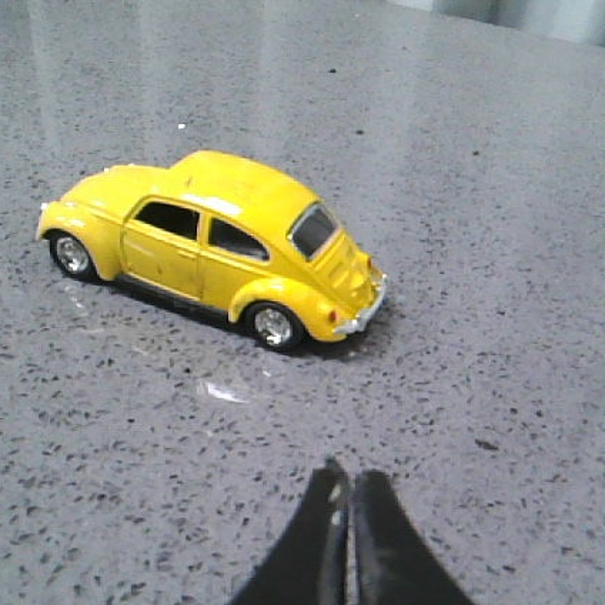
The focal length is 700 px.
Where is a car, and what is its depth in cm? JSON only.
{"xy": [216, 231], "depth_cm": 20.0}
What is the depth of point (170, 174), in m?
0.210
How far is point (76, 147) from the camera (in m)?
0.295
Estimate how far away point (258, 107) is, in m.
0.362
